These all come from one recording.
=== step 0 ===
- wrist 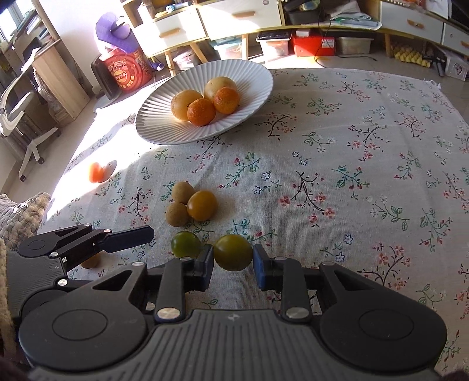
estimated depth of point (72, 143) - 1.11 meters
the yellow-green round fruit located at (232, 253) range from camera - 0.13 meters
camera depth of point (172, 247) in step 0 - 0.19 meters
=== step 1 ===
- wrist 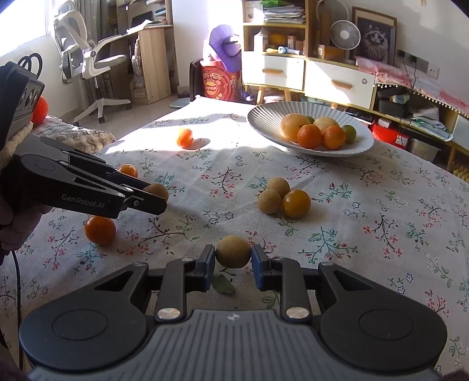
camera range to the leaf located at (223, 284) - 0.16 meters
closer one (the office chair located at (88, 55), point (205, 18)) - the office chair located at (88, 55)
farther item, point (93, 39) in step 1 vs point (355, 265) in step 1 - point (93, 39) in step 1
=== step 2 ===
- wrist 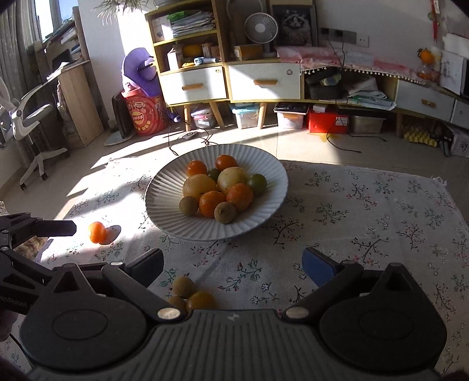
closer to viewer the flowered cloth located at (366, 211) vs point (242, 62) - the flowered cloth located at (366, 211)
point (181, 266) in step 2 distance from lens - 0.25 meters
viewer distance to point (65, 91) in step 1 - 1.46 meters
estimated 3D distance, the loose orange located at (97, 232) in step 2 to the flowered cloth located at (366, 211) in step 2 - 0.40 meters
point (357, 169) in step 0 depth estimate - 0.20 meters
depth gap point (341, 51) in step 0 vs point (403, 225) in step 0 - 0.70 meters
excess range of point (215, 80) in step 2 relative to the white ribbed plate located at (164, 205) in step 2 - 0.69 meters
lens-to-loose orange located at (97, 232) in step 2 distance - 0.28 meters
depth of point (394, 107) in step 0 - 0.23 meters
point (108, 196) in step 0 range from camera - 0.27 meters
